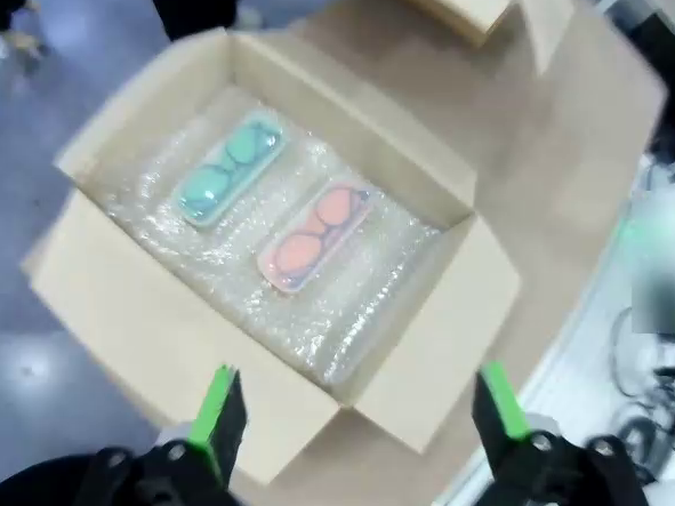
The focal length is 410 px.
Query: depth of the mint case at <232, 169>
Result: 461 millimetres.
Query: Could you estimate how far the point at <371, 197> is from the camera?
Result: 516 millimetres.
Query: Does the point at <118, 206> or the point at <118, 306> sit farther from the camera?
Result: The point at <118, 206>.
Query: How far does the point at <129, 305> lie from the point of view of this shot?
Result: 364 millimetres.
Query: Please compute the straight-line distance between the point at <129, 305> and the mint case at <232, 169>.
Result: 193 millimetres.
